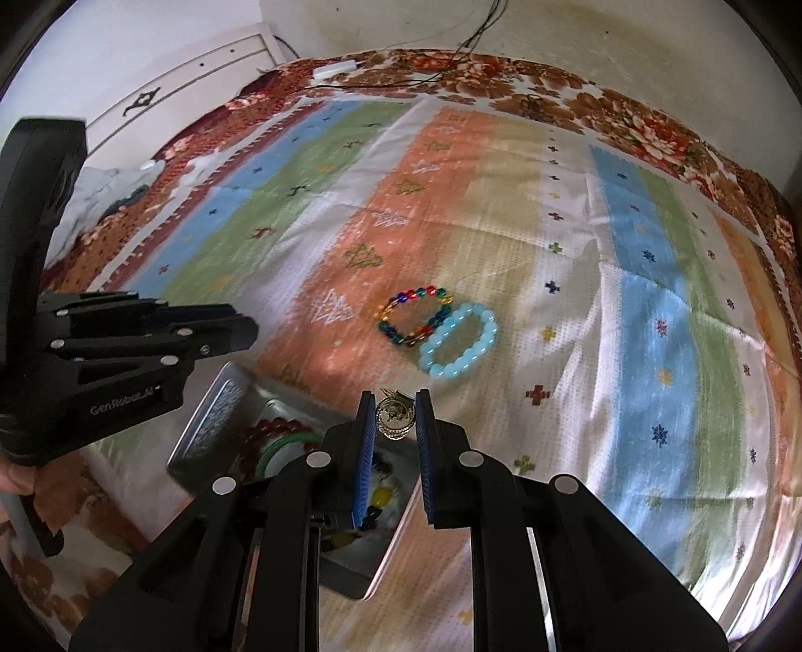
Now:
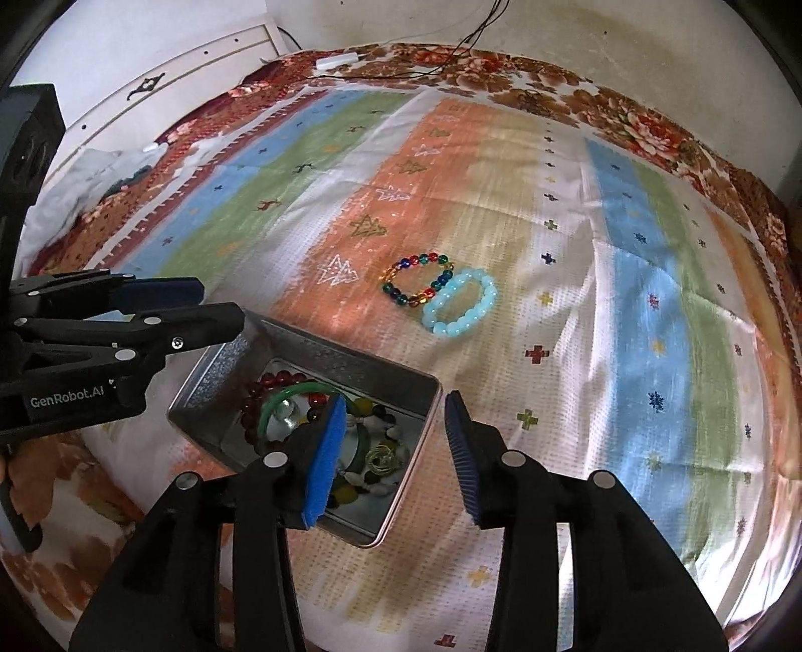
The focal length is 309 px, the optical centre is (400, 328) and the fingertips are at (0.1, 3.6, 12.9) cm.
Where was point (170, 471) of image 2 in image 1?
[176, 508]
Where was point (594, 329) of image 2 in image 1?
[598, 363]
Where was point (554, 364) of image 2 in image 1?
[555, 406]
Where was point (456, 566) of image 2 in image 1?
[448, 606]
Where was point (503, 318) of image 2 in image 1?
[503, 356]
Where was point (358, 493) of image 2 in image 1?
[354, 538]
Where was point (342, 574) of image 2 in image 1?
[340, 610]
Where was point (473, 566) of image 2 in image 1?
[464, 607]
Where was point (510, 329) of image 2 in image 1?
[509, 368]
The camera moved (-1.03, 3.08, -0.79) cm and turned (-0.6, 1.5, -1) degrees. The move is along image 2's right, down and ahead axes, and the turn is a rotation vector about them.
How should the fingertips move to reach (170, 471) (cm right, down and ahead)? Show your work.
Match in image 1: (176, 508)
Lens distortion: too large to triangulate
Estimated depth ≈ 17.2 cm
Right of the camera ≈ -18.0 cm
Down from the camera ≈ 11.2 cm
Offset = (right, down, depth) - fingertips = (-18.0, 11.2, 17.2) - (0.1, 3.6, 12.9) = (-18.1, 7.6, 4.3) cm
Between the fingers? no
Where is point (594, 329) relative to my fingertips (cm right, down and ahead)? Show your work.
Match in image 1: (598, 363)
Lens distortion: too large to triangulate
Estimated depth ≈ 24.0 cm
Right of the camera ≈ 17.6 cm
Down from the camera ≈ 0.1 cm
Offset = (right, down, depth) - fingertips = (17.6, 0.1, 24.0) - (0.1, 3.6, 12.9) = (17.5, -3.5, 11.1) cm
Between the fingers? no
